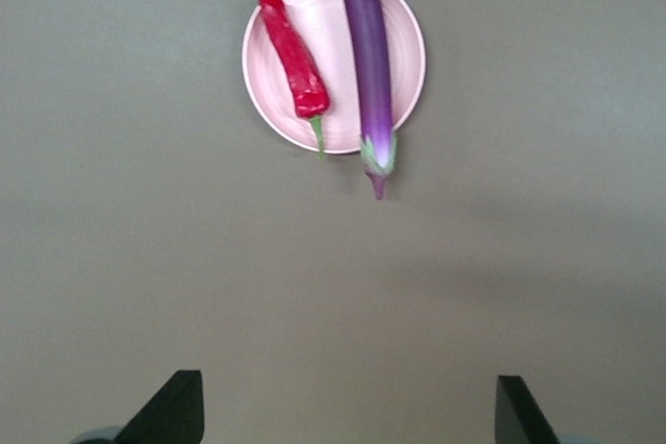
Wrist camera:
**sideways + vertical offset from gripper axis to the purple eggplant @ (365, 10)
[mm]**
To center the purple eggplant @ (365, 10) on the tool axis, the gripper moves 7 millimetres to the left and 240 millimetres up.

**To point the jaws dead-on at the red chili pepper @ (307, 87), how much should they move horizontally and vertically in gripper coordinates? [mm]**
It's 69 millimetres to the left and 166 millimetres up.

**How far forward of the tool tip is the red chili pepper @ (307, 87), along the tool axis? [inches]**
Looks like 15.0 inches.

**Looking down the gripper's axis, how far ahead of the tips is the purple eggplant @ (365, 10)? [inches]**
Roughly 14.2 inches.

